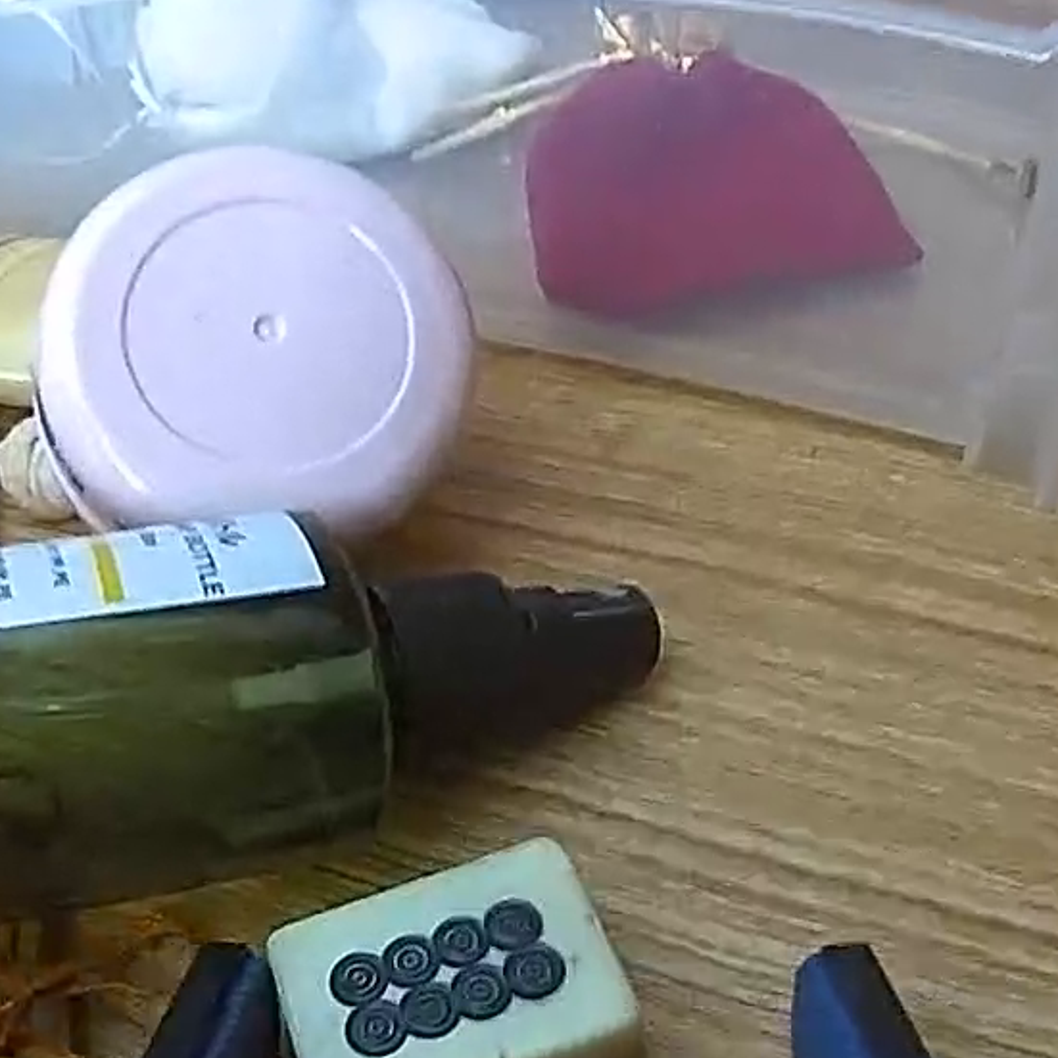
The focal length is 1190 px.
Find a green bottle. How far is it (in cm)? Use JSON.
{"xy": [162, 715], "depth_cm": 11.1}
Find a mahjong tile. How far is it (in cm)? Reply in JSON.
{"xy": [461, 1001], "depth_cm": 11.4}
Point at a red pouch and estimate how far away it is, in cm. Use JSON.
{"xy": [701, 189], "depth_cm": 16.5}
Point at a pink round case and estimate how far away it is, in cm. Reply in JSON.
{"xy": [256, 342], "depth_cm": 14.8}
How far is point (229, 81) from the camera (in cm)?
18.4
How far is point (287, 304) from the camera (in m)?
0.150
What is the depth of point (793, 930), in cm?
13.3
